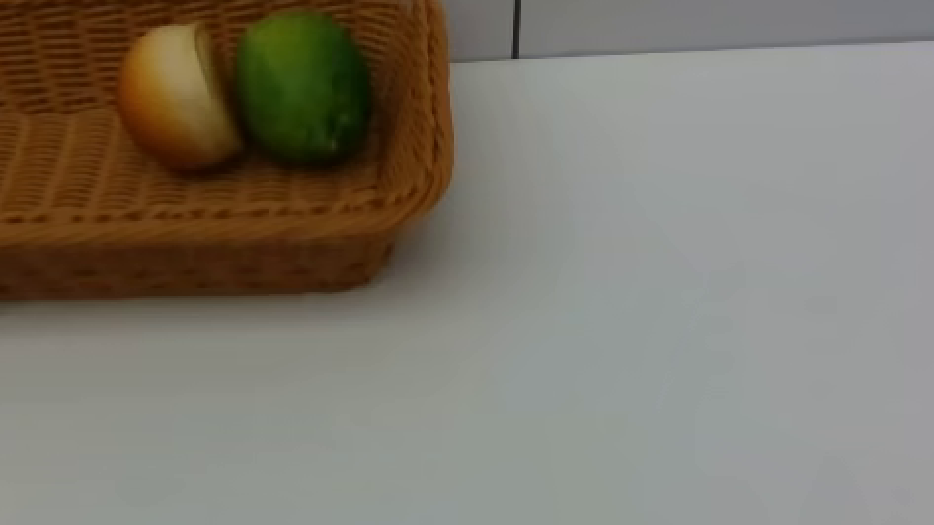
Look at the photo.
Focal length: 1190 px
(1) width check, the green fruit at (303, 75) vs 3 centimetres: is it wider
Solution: yes
